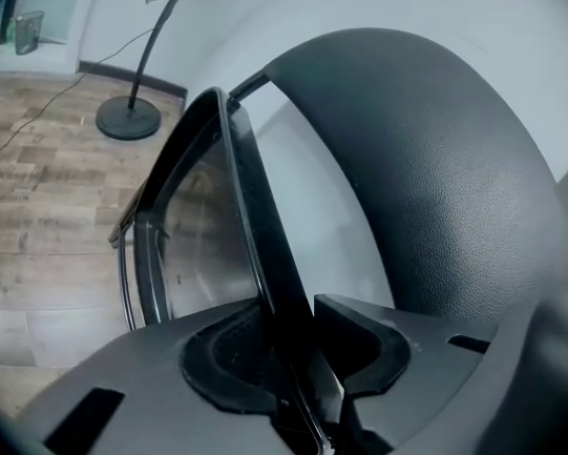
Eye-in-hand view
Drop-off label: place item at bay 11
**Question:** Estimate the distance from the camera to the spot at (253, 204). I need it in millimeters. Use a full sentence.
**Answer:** The estimated depth of the spot at (253, 204) from the camera is 99 millimeters.

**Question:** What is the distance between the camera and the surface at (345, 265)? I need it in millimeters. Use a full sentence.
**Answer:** Relative to the camera, the surface at (345, 265) sits at a depth of 175 millimeters.

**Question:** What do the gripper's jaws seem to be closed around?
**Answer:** They are around the edge of a black-framed object with a shiny, dark panel.

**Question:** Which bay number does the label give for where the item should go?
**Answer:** The label says bay 11.

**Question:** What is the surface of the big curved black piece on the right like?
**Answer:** It has a fine, pebbled, leather-like texture.

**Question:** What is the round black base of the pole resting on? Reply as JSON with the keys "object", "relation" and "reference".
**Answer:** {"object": "round black base", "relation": "on", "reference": "floor"}

